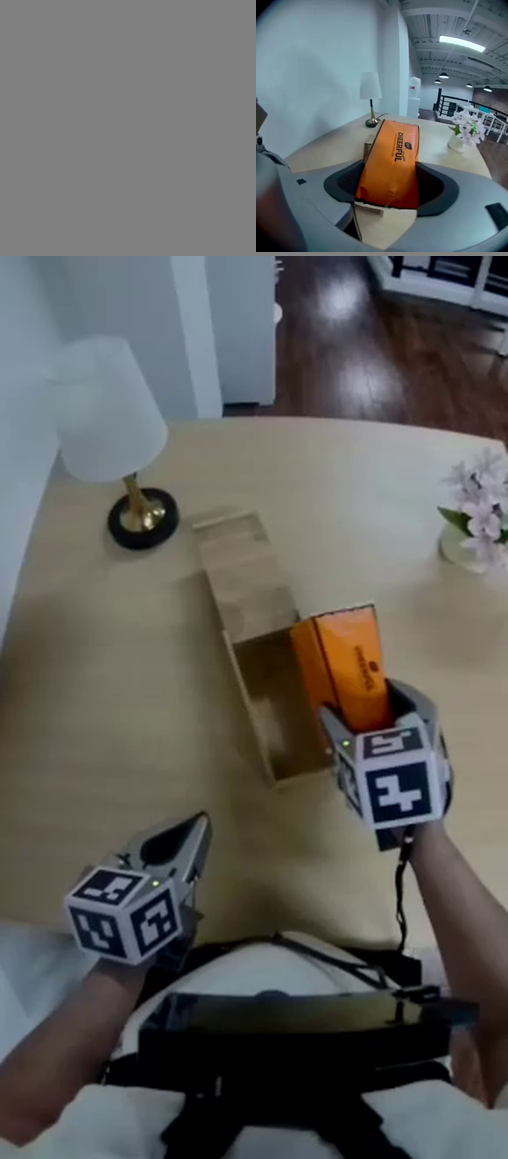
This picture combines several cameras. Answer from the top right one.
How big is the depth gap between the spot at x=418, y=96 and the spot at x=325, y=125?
About 96.3 centimeters
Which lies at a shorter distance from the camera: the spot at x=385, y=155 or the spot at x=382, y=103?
The spot at x=385, y=155
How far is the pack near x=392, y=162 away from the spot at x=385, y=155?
About 1.3 centimeters
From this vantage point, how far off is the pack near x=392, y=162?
About 9.3 centimeters
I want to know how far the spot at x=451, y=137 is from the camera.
About 29.9 centimeters
